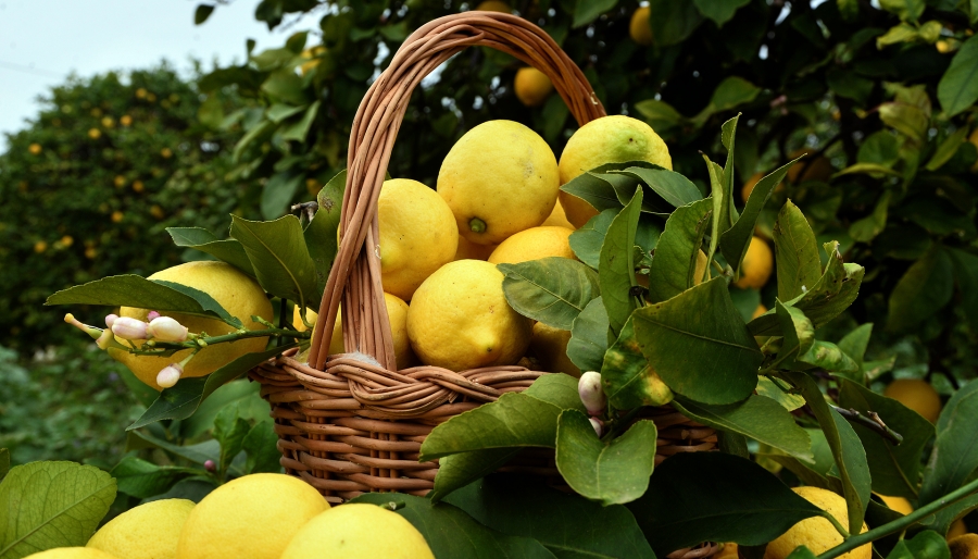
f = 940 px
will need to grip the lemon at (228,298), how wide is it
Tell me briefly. The true width of the lemon at (228,298) is 6.1 centimeters.
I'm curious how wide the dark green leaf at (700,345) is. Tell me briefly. Width-wise, the dark green leaf at (700,345) comes in at 5.6 centimeters.
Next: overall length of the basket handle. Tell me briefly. The estimated length of the basket handle is 21.4 centimeters.
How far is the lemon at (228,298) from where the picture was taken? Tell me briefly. In this image, the depth of the lemon at (228,298) is roughly 51.8 centimeters.
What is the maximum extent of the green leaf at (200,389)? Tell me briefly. The estimate for the length of the green leaf at (200,389) is 9.9 centimeters.
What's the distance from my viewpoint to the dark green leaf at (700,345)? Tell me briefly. Along the camera's viewing axis, the dark green leaf at (700,345) is 40.9 centimeters out.
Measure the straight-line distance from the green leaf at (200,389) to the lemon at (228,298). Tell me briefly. The distance from the green leaf at (200,389) to the lemon at (228,298) is 5.2 centimeters.
